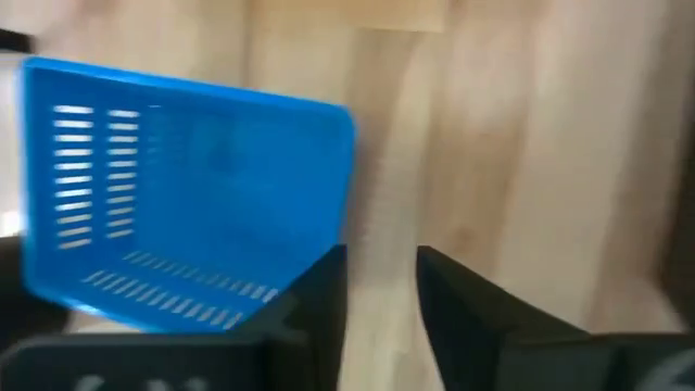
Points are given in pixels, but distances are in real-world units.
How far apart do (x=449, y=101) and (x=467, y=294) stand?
120mm

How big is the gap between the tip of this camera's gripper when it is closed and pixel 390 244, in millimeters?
81

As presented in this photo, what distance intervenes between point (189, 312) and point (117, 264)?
0.189 feet

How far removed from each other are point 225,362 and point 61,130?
0.167m

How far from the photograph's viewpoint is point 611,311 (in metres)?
0.168

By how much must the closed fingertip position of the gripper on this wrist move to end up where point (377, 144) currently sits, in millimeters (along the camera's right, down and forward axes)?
(4, -47, 72)

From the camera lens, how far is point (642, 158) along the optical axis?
0.505 ft

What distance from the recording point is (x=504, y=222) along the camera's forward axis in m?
0.173

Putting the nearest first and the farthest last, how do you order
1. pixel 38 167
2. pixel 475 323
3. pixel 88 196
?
pixel 475 323, pixel 38 167, pixel 88 196

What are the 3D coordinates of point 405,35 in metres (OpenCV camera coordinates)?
(0.027, -0.079, 0.169)

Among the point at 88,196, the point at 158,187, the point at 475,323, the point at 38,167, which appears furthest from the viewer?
the point at 158,187

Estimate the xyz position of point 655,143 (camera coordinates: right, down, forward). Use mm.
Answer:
(133, -24, 152)

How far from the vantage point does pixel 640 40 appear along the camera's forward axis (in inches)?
5.79

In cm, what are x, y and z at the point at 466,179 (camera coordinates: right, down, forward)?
(5.7, -0.9, 17.4)

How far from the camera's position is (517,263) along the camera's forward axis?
0.175 m

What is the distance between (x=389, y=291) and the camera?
0.194 m

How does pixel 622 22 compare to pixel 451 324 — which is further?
pixel 622 22

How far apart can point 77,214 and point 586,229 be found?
24.5cm

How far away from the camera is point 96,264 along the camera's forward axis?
0.586 ft

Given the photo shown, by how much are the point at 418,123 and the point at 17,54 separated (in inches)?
10.13

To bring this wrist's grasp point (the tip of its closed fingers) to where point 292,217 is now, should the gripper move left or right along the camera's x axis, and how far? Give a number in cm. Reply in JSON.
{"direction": "left", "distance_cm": 4.1}

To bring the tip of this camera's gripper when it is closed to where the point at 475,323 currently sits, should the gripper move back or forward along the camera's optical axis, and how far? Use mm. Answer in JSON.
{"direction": "back", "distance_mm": 43}

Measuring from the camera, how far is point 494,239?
176 mm

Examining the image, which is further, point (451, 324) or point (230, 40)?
point (230, 40)

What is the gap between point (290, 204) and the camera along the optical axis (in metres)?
0.187

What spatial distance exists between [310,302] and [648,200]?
168mm
